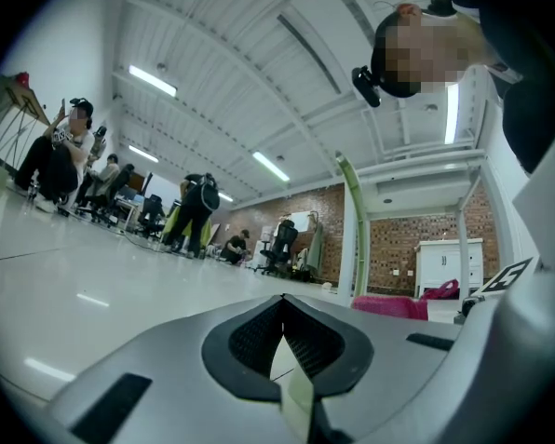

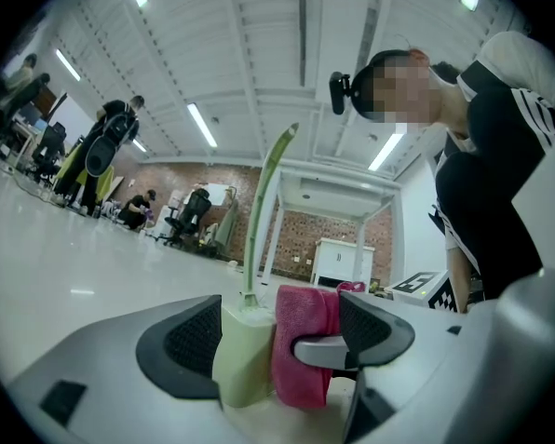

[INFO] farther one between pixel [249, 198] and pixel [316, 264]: Pixel [249, 198].
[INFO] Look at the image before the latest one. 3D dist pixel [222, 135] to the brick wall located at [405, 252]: 4.6 metres.
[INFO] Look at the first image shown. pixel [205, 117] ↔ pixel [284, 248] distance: 3.5 metres.
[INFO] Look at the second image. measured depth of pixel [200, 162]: 3.7 metres.
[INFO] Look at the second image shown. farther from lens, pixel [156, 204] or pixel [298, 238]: Pixel [156, 204].
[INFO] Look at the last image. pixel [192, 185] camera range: 3.5 metres.
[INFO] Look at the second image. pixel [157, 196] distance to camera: 3.5 metres.
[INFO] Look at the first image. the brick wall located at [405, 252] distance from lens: 1.9 metres.
